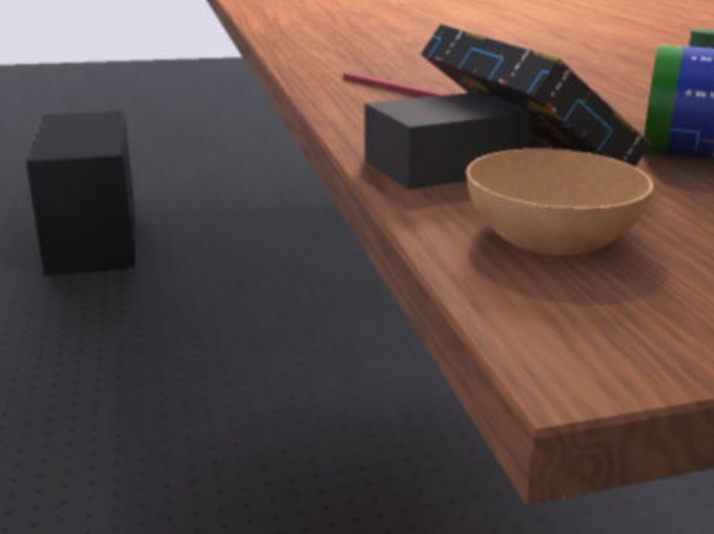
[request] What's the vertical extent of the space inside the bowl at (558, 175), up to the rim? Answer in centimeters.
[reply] 2.4
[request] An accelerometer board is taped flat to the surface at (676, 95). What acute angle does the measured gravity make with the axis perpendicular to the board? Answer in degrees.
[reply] 71
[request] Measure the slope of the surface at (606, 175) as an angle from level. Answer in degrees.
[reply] 73
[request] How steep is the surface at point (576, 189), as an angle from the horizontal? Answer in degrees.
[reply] 55
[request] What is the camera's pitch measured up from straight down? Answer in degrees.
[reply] 65
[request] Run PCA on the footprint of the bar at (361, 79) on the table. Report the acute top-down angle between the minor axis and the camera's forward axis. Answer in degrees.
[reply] 45
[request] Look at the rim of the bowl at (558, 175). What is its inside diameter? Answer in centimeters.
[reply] 8.6
